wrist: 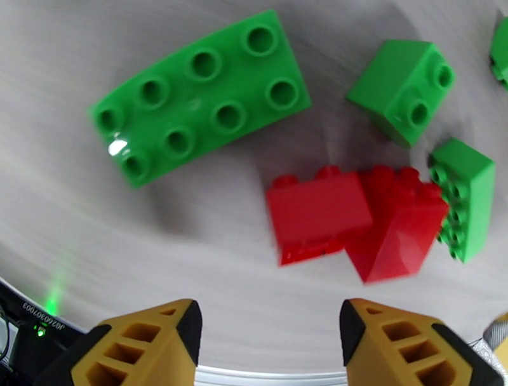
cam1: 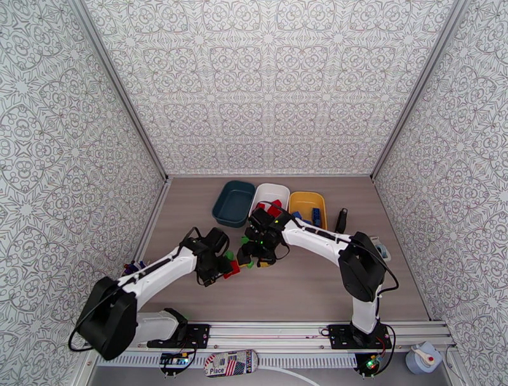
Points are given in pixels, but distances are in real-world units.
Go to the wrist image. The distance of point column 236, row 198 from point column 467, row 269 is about 8.6in.
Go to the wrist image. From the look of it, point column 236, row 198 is 4.3in from the camera.
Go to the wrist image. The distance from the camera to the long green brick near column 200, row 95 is 2.7in.
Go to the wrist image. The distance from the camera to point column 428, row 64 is 2.6in.
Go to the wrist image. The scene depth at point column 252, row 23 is 2.5in.
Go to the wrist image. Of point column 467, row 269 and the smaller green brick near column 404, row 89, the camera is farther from point column 467, row 269.
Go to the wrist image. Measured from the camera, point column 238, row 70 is 2.7in away.
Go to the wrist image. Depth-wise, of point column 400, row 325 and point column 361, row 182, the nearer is point column 400, row 325.
